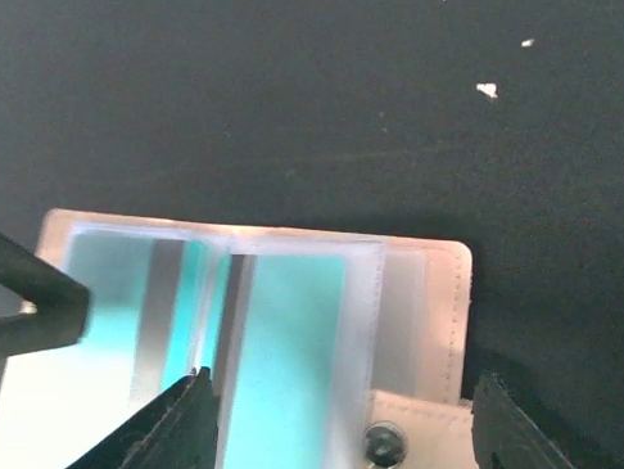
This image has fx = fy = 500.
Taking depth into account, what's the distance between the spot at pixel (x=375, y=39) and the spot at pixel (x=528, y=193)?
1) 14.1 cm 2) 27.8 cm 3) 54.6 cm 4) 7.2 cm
4
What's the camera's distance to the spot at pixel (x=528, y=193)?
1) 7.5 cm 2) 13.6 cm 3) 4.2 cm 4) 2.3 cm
2
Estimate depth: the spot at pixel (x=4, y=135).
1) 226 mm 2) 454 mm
1
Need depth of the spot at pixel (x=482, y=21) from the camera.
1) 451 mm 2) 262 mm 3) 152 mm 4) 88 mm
3
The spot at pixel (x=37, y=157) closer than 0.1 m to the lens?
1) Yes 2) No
2
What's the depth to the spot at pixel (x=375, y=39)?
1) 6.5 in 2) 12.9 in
1
